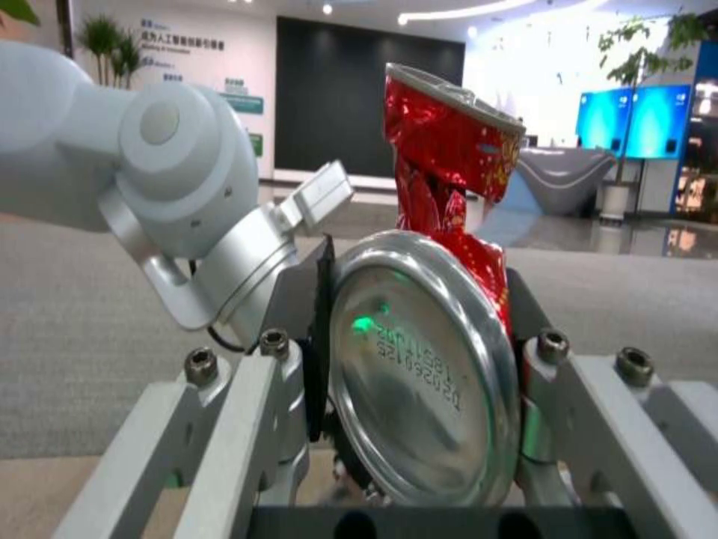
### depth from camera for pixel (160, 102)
0.233 meters.

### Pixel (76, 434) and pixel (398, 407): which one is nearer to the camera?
Pixel (398, 407).

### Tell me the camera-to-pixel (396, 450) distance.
0.102 meters.

